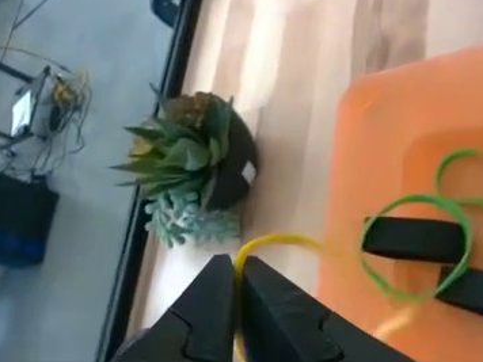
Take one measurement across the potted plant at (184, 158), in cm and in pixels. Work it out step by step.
Physical span ≈ 11.1 cm
Edge pixels: (178, 97), (193, 237)
Span in pixels = sqrt((193 - 178)^2 + (237 - 97)^2) = 141 px
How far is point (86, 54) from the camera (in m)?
3.051
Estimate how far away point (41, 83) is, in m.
3.153
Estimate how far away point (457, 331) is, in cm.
23.5
